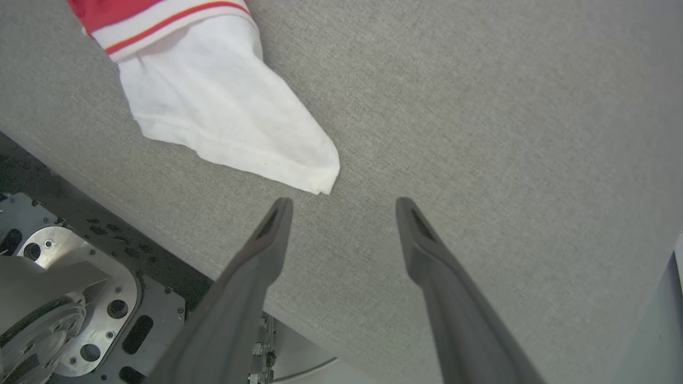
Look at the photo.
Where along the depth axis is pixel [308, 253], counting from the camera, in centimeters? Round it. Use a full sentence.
The depth of pixel [308, 253] is 18 centimeters.
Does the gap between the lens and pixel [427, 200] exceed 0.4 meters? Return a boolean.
False
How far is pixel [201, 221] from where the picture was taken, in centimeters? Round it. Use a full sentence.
From where the picture was taken, pixel [201, 221] is about 18 centimeters away.
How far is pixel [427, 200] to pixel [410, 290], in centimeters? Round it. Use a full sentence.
In the real scene, pixel [427, 200] and pixel [410, 290] are separated by 7 centimeters, point to point.
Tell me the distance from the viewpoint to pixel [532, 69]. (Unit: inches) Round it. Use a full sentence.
In camera coordinates, pixel [532, 69] has a depth of 8 inches.
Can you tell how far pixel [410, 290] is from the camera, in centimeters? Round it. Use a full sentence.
Measured from the camera, pixel [410, 290] is 19 centimeters away.
